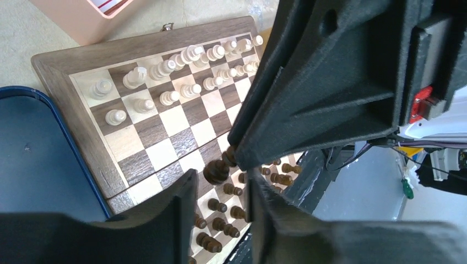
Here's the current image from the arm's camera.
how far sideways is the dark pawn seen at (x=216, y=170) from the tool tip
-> left by 0.4 cm
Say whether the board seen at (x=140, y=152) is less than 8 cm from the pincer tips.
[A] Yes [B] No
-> B
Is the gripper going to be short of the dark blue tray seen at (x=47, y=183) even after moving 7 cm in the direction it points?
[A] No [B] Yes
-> A
